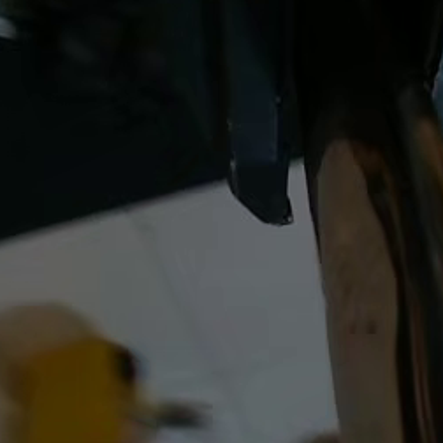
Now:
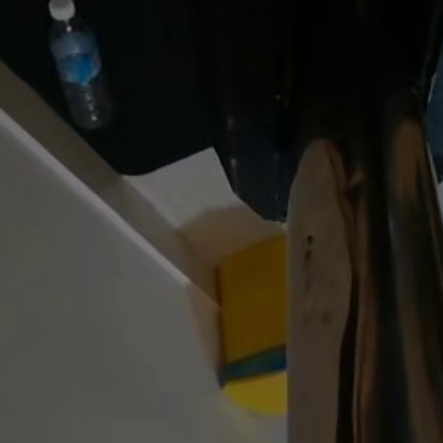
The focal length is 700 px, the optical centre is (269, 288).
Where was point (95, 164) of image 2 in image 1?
out of view
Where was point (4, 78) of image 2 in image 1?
out of view
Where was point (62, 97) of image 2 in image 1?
out of view
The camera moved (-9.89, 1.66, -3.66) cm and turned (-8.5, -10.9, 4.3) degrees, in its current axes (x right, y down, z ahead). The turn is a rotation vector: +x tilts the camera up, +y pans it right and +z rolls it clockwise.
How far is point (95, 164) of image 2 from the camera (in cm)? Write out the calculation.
Same point in image 1: out of view, so can't triangulate
Depth ≈ 115.4 cm
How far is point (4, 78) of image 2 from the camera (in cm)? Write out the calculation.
Same point in image 1: out of view, so can't triangulate
Depth ≈ 97.0 cm
